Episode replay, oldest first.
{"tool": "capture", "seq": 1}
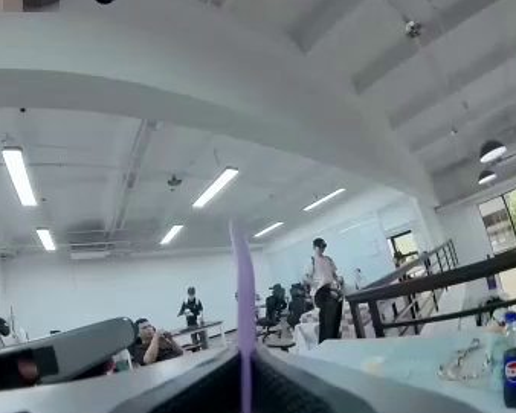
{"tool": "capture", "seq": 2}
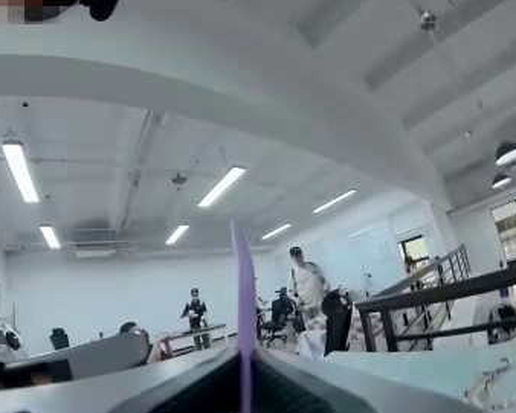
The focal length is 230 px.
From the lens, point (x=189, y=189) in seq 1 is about 16.0 feet away.
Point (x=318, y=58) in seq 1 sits 9.1 feet from the camera.
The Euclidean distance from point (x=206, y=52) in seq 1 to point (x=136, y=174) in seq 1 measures 9.2 feet.
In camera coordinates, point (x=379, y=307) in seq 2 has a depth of 3.7 feet.
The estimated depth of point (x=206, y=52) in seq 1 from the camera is 4.3 feet.
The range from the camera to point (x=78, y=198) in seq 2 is 11.9 feet.
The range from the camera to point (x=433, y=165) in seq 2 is 17.8 feet.
